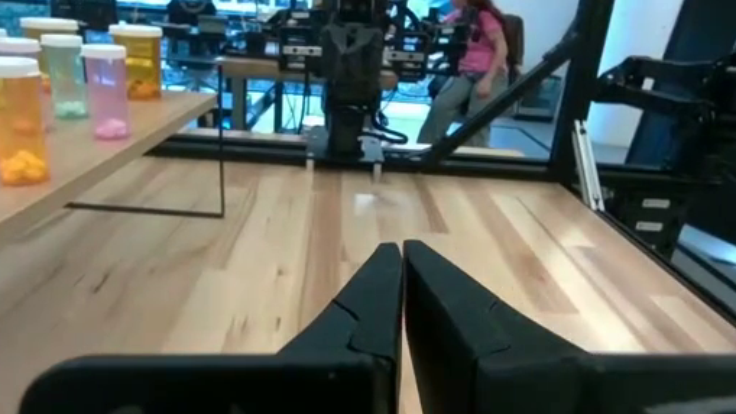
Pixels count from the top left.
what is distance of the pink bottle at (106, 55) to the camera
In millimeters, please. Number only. 299
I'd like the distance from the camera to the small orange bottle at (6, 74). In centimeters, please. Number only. 22.1
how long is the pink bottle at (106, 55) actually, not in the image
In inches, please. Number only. 2.4
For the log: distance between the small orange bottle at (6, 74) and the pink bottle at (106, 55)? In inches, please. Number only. 3.3
